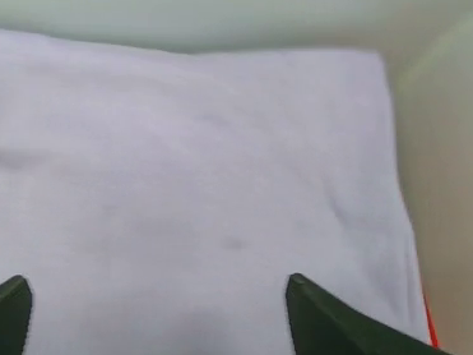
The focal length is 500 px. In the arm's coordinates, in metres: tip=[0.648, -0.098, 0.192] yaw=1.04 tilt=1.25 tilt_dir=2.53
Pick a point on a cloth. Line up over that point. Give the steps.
Cloth: pixel (156, 188)
Going straight down, the gripper lands at: (127, 325)
Error right in the picture: about 0.011 m
Error up in the picture: about 0.061 m
Picture right, in the arm's axes = (cos(yaw), sin(yaw)) = (cos(1.04), sin(1.04)) = (0.506, 0.862)
Picture up, in the arm's axes = (-sin(yaw), cos(yaw)) = (-0.862, 0.506)
Move = error right * picture right + error up * picture up = 0.011 * (0.506, 0.862) + 0.061 * (-0.862, 0.506) = (-0.047, 0.040) m
Target = tip + move = (0.648, -0.098) + (-0.047, 0.040) = (0.601, -0.058) m
Distance to move = sqrt((-0.047)^2 + 0.040^2) = 0.062 m
Lined up already (within 0.02 m)? 0.062 >= 0.02, so no
